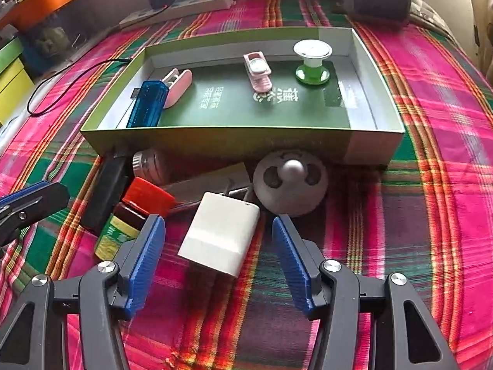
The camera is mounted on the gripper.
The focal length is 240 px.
The white charger seen at [220, 237] or the green tray seen at [241, 141], farther from camera?
the green tray
How far apart are the blue case seen at [148, 103] and the pink clip seen at [177, 85] in real space, point to point in cm?
4.1 cm
Along the viewing direction, how far away is the black slab seen at [105, 188] in cm?
15.1 cm
When you look at this picture and think about how far things are from the camera, which would you say is nearer, the pink clip seen at [177, 85] or the green-and-white spool seen at [313, 60]?
the green-and-white spool
Quick check: width of the white charger seen at [220, 237] in cm?
3.3 cm
In this picture, how far from the camera is the blue case seen at [148, 103] in cm?
19.7 cm
Can you estimate how far the power strip seen at [179, 5] is from the white charger seen at [220, 237] in cm?
47.4 cm
What's the range from the camera to the flat tan box seen at [213, 180] in cm?
15.4 cm
